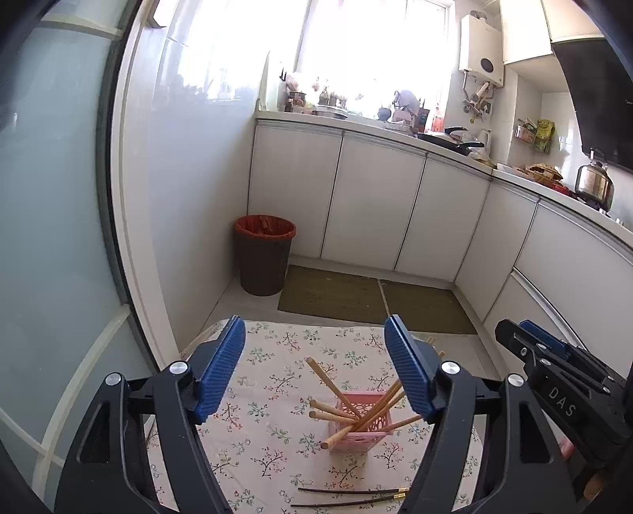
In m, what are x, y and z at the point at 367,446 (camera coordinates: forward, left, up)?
(0.296, -0.080, -0.299)

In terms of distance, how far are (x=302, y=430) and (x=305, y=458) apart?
55 millimetres

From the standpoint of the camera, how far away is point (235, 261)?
1.12 m

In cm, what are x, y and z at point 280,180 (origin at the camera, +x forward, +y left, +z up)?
(108.9, 16.8, 36.1)

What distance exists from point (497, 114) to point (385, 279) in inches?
57.93

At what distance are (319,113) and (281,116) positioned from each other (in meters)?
0.47

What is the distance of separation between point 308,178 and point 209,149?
52.3 centimetres

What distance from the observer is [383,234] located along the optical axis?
1184 mm

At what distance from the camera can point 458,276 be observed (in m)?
1.25

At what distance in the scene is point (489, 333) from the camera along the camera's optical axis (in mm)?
876

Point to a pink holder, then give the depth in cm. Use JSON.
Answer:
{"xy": [362, 425], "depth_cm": 30.3}

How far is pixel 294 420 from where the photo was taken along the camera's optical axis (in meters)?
0.36

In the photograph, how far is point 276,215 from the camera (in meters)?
1.17

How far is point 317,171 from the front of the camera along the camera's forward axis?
3.472 ft

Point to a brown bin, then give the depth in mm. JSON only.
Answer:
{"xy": [264, 255], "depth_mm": 960}

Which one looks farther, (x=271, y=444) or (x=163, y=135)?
(x=163, y=135)

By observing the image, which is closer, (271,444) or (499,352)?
(271,444)

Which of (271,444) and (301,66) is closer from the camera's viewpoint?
(271,444)

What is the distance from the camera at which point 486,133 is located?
1.20m
